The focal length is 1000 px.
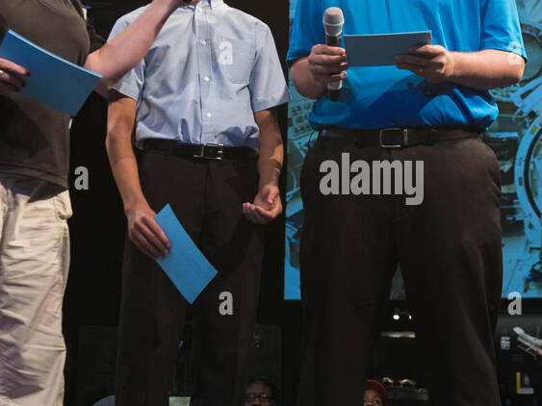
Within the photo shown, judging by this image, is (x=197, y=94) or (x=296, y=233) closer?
(x=197, y=94)

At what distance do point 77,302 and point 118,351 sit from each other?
272 inches

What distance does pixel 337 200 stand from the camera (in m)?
2.06

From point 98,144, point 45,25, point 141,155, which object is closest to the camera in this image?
point 45,25

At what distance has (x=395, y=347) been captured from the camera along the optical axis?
30.4ft

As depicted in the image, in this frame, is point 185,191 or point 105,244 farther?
point 105,244

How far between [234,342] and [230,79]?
0.58m

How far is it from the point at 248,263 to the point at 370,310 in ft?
0.92

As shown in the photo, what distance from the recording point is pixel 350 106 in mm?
2100

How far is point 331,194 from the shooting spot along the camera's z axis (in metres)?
2.07

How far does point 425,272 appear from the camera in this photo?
201 centimetres

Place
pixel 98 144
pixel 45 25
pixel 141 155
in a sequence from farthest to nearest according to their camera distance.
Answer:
pixel 98 144 → pixel 141 155 → pixel 45 25

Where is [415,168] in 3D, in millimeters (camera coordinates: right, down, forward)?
(295, -70, 2020)

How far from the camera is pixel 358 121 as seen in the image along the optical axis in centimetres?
209

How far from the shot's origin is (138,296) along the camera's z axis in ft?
6.79

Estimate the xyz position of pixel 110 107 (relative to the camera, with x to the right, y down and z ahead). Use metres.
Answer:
(-0.35, -0.21, 2.25)

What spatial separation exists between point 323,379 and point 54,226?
618 millimetres

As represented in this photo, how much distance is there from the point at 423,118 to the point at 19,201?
0.81 meters

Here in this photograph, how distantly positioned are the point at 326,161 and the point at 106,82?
1.54 feet

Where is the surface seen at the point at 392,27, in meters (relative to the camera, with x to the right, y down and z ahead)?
(0.26, -0.38, 2.14)

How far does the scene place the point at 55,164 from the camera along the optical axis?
1871 millimetres

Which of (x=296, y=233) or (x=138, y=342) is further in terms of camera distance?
(x=296, y=233)

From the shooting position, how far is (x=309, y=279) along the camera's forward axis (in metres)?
2.11
